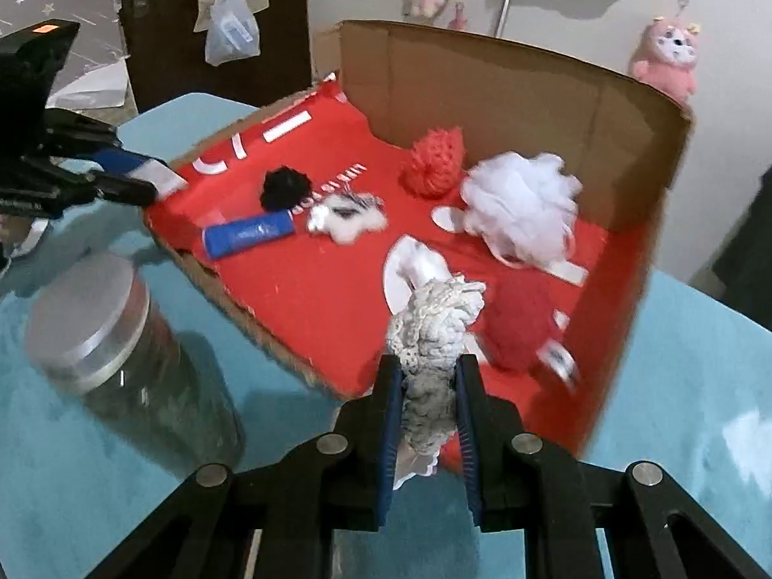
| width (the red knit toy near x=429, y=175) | 1.8in |
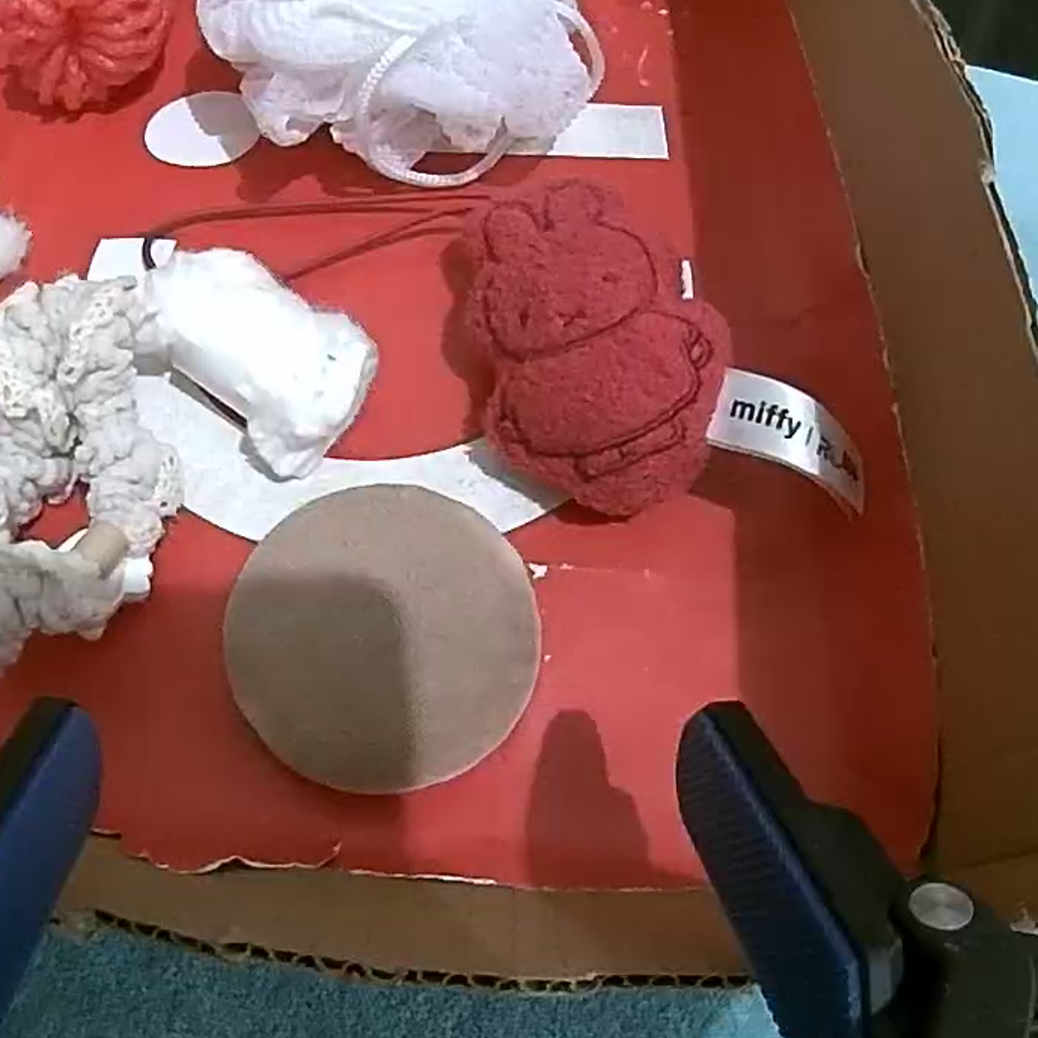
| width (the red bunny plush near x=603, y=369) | 1.7in |
